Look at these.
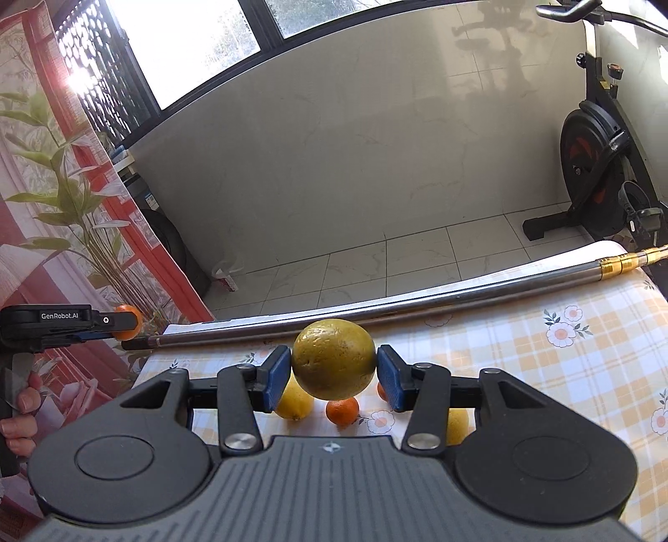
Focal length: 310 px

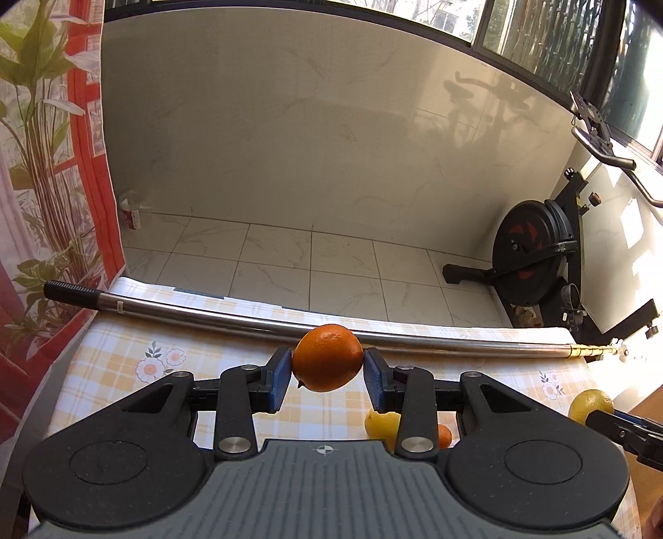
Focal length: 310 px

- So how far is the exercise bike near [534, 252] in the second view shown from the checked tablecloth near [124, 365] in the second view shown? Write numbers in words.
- one hundred thirty-four centimetres
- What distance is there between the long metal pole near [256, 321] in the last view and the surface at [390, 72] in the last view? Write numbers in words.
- one hundred six centimetres
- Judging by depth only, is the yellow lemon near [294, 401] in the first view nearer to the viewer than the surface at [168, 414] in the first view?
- no
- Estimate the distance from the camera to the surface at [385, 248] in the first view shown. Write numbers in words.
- one hundred forty-four centimetres
